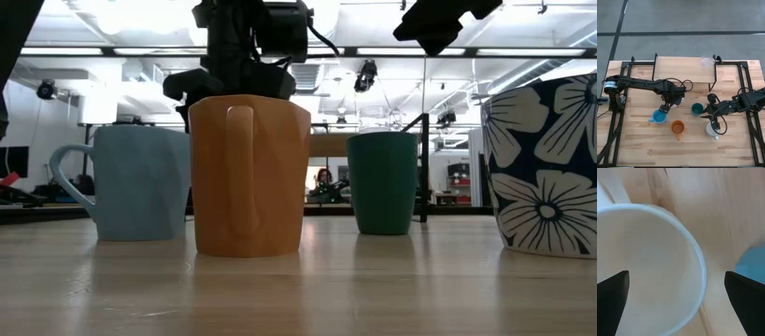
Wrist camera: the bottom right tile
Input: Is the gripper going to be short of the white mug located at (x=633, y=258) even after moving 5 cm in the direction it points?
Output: yes
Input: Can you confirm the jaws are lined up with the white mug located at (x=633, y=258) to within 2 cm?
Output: no
